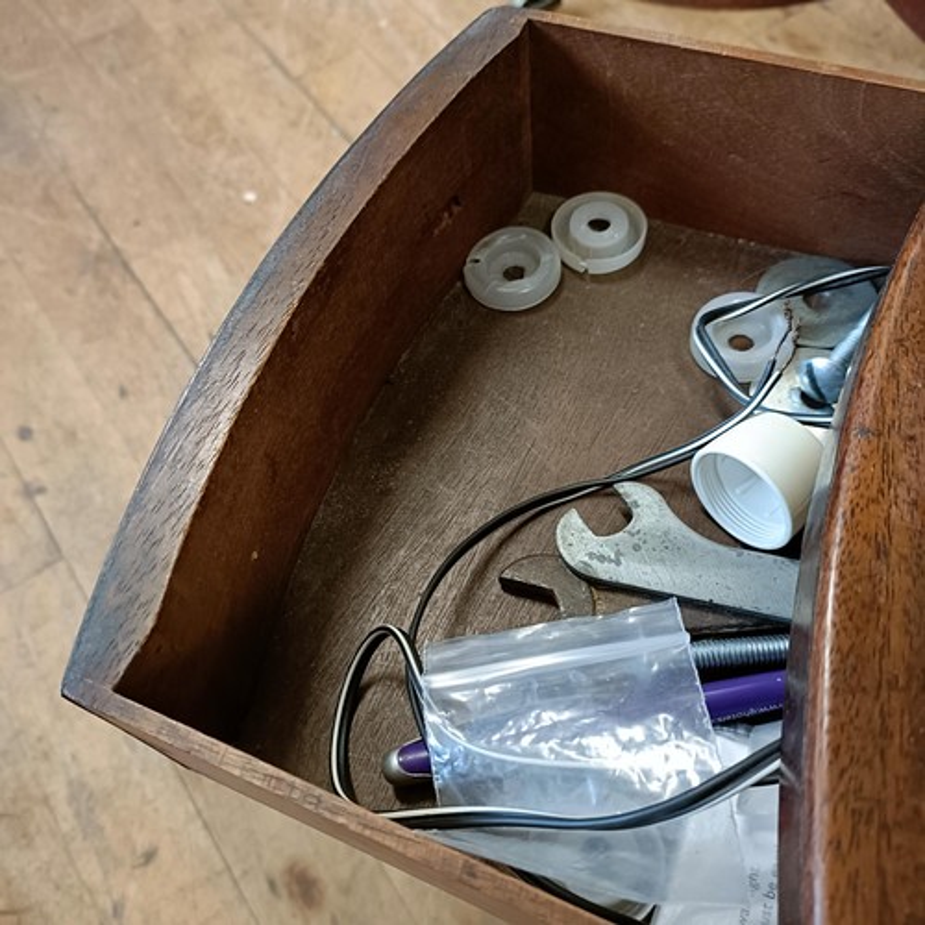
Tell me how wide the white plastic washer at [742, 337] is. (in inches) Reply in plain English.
Measured across, the white plastic washer at [742, 337] comes to 1.3 inches.
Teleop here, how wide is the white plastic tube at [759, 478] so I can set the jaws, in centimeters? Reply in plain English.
The real-world width of the white plastic tube at [759, 478] is close to 3.7 centimeters.
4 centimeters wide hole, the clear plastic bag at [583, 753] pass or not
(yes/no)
No
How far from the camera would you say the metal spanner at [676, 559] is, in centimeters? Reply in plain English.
The camera is separated from the metal spanner at [676, 559] by 52.2 centimeters.
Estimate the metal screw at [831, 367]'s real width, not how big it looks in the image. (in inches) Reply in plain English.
To grasp the metal screw at [831, 367], the gripper must open about 0.4 inches.
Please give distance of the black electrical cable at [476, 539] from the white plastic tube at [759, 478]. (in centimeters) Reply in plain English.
The distance separating the black electrical cable at [476, 539] and the white plastic tube at [759, 478] is roughly 8.7 centimeters.
